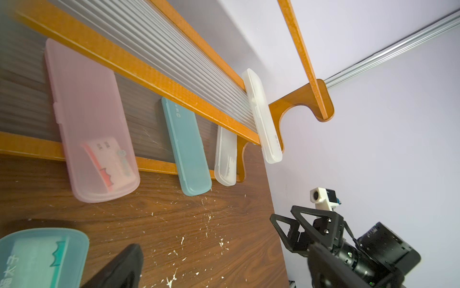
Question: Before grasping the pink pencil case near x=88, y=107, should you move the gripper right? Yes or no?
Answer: no

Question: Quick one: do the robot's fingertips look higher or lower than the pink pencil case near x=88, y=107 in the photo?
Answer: lower

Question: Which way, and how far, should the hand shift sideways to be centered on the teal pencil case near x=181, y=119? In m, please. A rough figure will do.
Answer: 0.11 metres left

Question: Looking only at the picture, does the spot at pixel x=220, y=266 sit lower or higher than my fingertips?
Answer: lower

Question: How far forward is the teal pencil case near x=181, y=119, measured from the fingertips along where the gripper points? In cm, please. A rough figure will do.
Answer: 29 centimetres

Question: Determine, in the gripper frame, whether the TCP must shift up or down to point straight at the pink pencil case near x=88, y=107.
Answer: up

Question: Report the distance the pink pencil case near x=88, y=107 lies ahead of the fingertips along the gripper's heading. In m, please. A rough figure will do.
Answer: 0.17 metres

